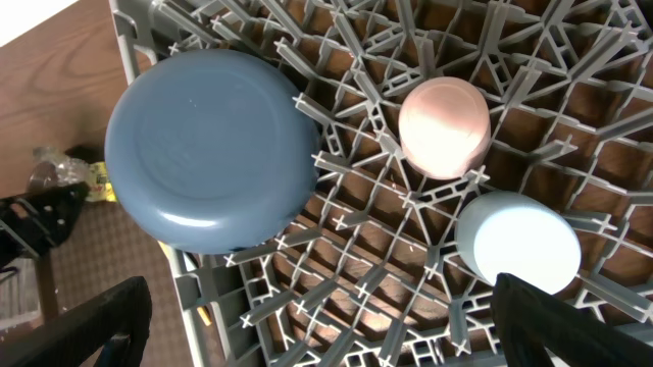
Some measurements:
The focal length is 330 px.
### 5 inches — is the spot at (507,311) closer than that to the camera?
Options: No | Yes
Yes

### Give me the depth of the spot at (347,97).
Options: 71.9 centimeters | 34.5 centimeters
34.5 centimeters

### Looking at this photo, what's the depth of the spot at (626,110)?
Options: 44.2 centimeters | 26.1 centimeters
26.1 centimeters

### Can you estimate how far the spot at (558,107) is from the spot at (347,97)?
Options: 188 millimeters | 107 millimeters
188 millimeters

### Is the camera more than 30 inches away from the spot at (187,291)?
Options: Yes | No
No

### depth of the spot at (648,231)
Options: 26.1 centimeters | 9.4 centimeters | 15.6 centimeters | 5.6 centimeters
26.1 centimeters

